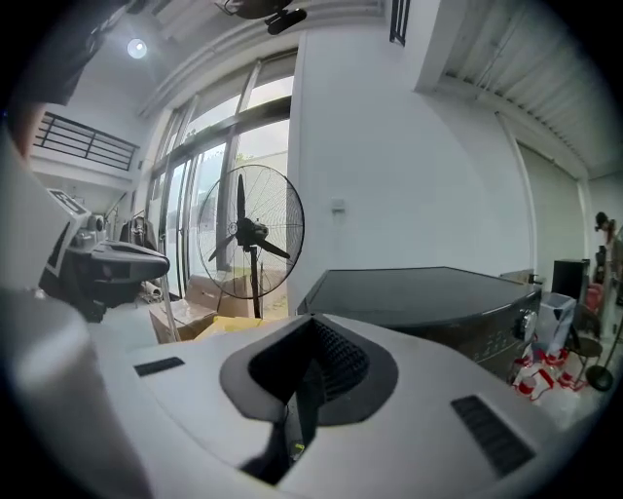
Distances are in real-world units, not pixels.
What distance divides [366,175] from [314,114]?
29.07 inches

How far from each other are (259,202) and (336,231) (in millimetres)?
553

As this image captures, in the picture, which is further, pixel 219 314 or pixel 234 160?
pixel 234 160

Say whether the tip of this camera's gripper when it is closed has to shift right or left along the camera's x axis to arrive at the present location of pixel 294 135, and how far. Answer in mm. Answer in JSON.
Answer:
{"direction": "left", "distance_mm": 148}

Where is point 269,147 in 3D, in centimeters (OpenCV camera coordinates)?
(-51.2, -111.1, 151.2)

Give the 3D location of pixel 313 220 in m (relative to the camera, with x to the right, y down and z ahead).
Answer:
(0.006, -0.158, 1.038)

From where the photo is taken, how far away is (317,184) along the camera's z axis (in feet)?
3.394

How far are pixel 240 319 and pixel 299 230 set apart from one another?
0.600 m

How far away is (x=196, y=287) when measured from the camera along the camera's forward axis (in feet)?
3.505

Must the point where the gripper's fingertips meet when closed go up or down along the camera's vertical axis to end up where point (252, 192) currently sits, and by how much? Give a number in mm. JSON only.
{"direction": "up", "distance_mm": 384}

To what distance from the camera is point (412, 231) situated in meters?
0.882

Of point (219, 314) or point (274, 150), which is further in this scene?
point (274, 150)

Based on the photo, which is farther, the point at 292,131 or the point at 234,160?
the point at 234,160

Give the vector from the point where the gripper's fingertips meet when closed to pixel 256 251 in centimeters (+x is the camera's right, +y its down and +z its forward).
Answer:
(-34.2, 0.2, 77.2)

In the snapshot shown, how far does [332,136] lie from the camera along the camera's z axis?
1.008m

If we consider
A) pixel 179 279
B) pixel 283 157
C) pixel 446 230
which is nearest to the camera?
pixel 446 230

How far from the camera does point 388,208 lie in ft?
3.020

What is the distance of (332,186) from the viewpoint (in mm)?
1009

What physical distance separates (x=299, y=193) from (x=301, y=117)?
0.736m

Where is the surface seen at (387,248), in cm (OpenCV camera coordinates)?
(49.7, 3.3, 92.0)

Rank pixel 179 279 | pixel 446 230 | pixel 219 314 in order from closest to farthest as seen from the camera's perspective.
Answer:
pixel 446 230
pixel 219 314
pixel 179 279

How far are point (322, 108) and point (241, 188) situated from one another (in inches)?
39.66

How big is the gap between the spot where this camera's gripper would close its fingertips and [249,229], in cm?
82.4

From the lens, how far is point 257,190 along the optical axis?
35.36 inches

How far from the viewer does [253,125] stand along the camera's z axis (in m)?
1.577

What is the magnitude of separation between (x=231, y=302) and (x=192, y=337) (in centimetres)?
39.1

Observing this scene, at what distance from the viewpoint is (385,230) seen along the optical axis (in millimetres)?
924
